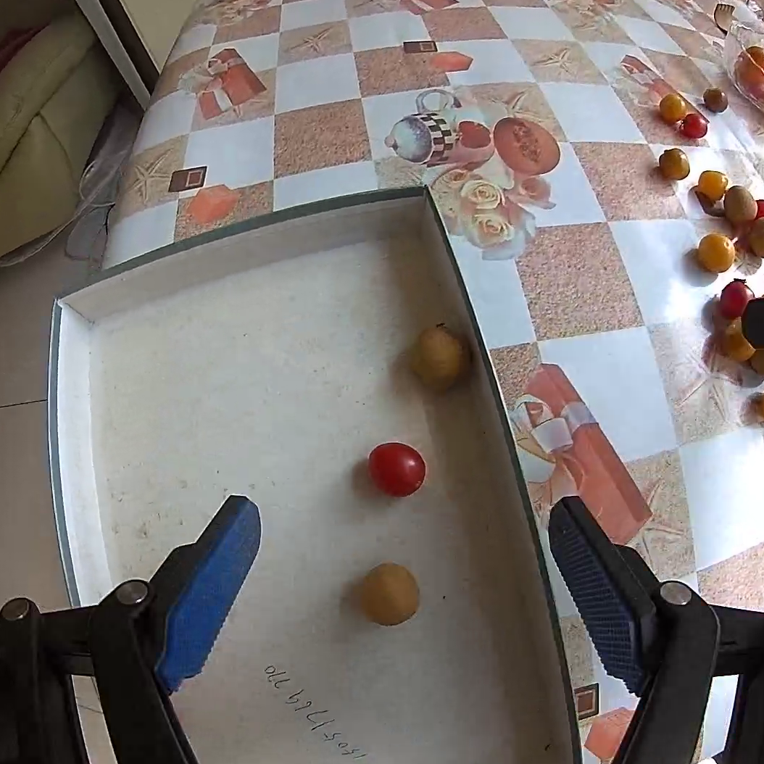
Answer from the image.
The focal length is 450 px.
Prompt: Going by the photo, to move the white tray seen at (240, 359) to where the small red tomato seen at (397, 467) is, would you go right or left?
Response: right

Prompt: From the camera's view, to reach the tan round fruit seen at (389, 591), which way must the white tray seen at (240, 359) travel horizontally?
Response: right

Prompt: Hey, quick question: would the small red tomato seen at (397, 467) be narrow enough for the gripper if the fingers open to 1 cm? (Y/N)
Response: N

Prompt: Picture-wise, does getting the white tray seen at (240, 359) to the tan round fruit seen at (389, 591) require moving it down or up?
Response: down

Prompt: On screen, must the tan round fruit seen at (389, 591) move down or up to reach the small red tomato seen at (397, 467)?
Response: up

